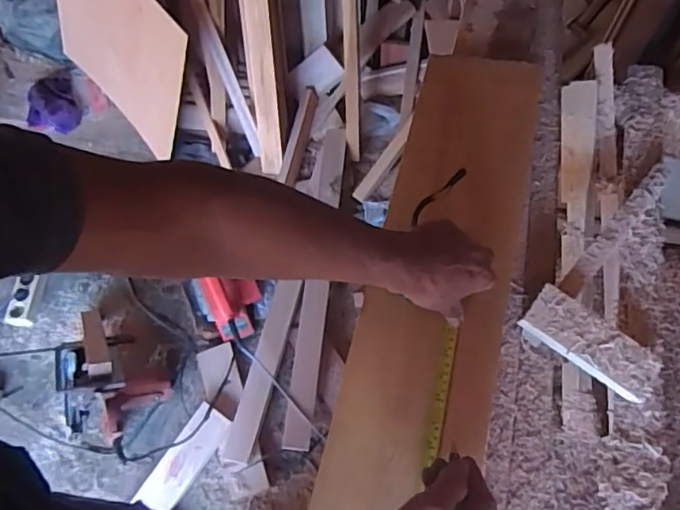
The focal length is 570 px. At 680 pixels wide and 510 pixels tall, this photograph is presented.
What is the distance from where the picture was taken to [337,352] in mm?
1339

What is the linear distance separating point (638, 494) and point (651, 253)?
1.099ft

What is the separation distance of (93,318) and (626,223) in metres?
1.236

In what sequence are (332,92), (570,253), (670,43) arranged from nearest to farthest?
(570,253), (670,43), (332,92)

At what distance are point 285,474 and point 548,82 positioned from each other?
97.1 cm

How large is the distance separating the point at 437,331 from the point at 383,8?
1.249 meters

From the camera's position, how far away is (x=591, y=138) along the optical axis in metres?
0.938

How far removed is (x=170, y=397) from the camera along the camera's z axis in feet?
4.462

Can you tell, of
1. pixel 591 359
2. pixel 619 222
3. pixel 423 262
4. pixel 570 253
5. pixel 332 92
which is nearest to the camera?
pixel 423 262

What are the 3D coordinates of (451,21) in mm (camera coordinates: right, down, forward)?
(294, -612, 1483)

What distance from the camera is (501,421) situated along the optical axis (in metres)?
0.705

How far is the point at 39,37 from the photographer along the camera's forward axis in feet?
5.949

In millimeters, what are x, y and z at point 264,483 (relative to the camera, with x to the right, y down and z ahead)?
(-164, 498, 1261)

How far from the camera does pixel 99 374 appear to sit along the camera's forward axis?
1.195 meters

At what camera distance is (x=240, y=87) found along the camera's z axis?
5.367ft

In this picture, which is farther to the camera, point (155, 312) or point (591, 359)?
point (155, 312)

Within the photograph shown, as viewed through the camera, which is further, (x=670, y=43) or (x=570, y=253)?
(x=670, y=43)

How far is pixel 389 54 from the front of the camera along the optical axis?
5.289 feet

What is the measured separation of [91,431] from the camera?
1330 millimetres

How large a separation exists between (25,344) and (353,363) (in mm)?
1142

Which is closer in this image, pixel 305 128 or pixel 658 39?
pixel 658 39

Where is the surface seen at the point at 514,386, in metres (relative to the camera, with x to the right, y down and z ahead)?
(0.228, 0.171, 0.730)

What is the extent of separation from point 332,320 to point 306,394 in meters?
0.188
